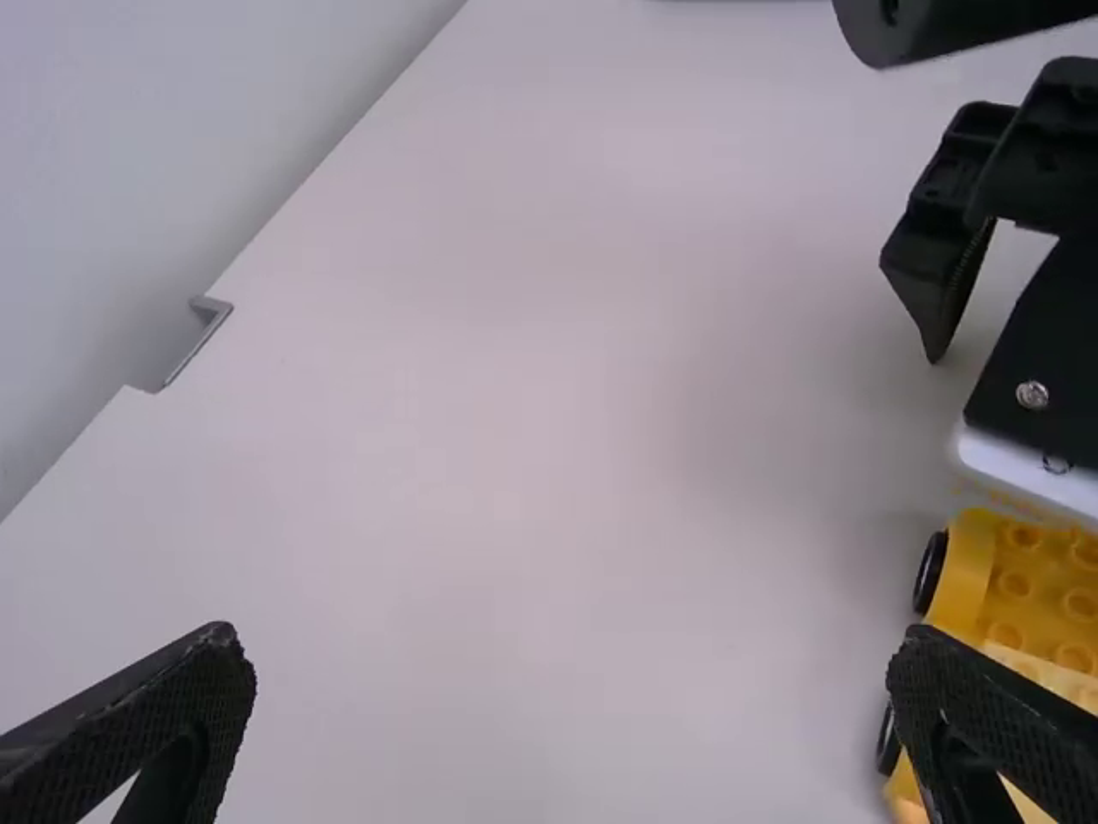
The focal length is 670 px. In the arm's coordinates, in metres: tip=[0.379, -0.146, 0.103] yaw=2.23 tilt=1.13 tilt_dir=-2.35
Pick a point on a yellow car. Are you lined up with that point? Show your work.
Yellow car: pixel (1013, 603)
Spot straight below the gripper: (694, 799)
Gap right in the image ≈ 0.099 m
Gap up in the image ≈ 0.042 m
Image right, in the arm's axes = (cos(yaw), sin(yaw)) = (cos(2.23), sin(2.23)) = (-0.612, 0.790)
Image up, in the arm's axes = (-sin(yaw), cos(yaw)) = (-0.790, -0.612)
Move = gap right × image right + gap up × image up = 0.099 × (-0.612, 0.790) + 0.042 × (-0.790, -0.612) = (-0.094, 0.053) m
Target = tip + move = (0.379, -0.146) + (-0.094, 0.053) = (0.285, -0.093) m
Distance to move = √((-0.094)² + 0.053²) = 0.108 m
Lined up (within 0.02 m)? 0.108 ≥ 0.02, so no
